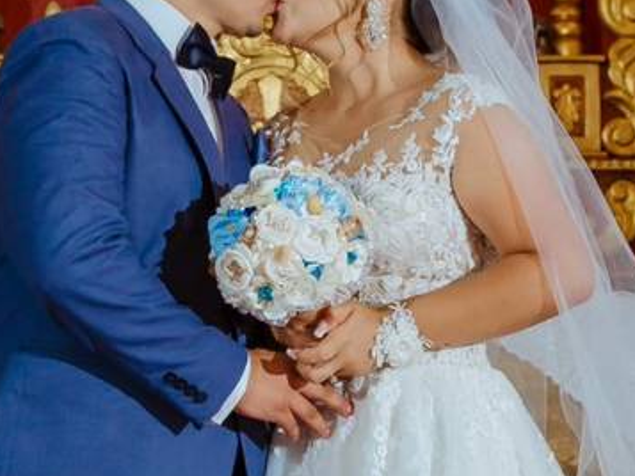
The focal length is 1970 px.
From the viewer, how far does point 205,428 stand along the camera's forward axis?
2698 mm

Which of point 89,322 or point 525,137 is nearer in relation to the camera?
point 89,322

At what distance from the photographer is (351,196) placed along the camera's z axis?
2.76 meters

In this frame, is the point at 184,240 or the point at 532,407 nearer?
the point at 184,240

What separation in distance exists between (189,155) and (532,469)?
0.71m

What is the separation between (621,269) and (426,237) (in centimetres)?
45

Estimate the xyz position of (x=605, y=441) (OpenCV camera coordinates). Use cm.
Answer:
(46, 32, 312)

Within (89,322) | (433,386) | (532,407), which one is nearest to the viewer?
(89,322)

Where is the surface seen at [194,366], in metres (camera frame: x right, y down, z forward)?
(-0.16, 0.17, 2.55)

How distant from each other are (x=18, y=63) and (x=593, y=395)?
108cm

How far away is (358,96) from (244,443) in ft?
2.23

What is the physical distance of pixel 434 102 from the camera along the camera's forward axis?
9.90ft

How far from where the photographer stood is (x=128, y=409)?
262 cm

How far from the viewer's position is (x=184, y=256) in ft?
9.03

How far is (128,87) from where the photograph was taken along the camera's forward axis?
2.65m

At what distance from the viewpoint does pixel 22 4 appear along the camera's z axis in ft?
25.3

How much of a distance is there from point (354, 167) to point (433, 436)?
0.43m

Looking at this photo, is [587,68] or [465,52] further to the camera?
[587,68]

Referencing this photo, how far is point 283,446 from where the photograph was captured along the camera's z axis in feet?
9.73

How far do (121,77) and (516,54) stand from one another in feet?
2.59

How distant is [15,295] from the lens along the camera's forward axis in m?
2.68

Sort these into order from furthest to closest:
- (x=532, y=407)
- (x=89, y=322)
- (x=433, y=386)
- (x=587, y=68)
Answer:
(x=587, y=68) > (x=532, y=407) > (x=433, y=386) > (x=89, y=322)

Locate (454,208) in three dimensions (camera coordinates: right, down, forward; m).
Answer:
(0.21, -0.04, 2.98)
